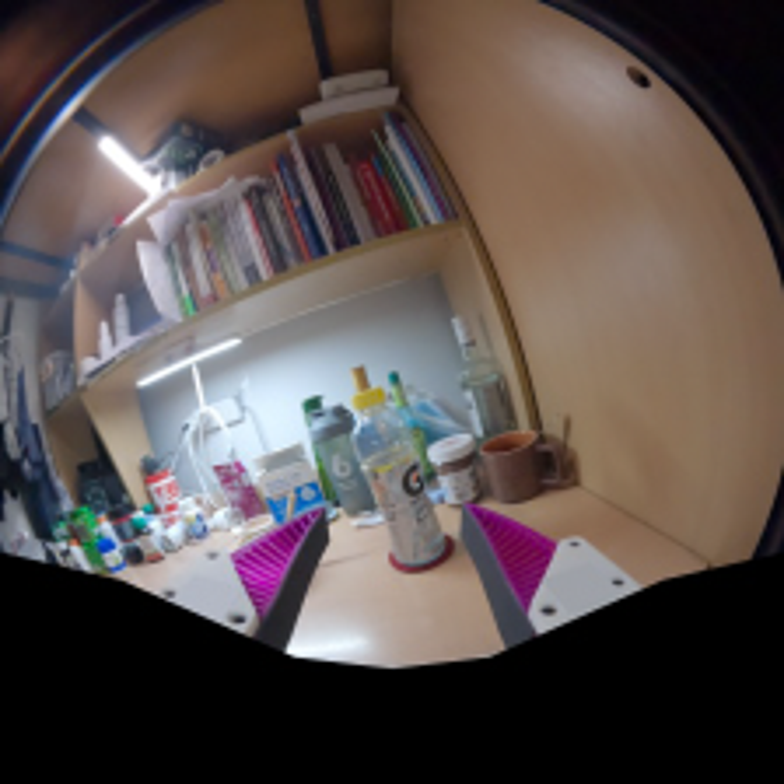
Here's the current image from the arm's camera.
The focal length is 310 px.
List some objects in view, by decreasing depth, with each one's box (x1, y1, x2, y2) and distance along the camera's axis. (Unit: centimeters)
- gray shaker bottle: [312, 406, 374, 514], 58.3 cm
- clear glass bottle: [452, 318, 518, 444], 56.3 cm
- book: [371, 154, 410, 231], 53.5 cm
- book: [357, 161, 399, 234], 52.9 cm
- book: [371, 133, 424, 228], 52.6 cm
- book: [262, 178, 301, 270], 52.4 cm
- book: [322, 144, 374, 242], 50.3 cm
- book: [186, 214, 217, 308], 50.1 cm
- book: [192, 217, 231, 301], 50.1 cm
- book: [304, 150, 354, 252], 49.9 cm
- book: [385, 122, 441, 224], 49.3 cm
- book: [276, 154, 326, 259], 48.5 cm
- book: [388, 112, 458, 220], 48.1 cm
- book: [287, 130, 336, 256], 47.8 cm
- brown mug: [480, 430, 564, 504], 42.9 cm
- clear Gatorade bottle: [354, 368, 452, 570], 34.3 cm

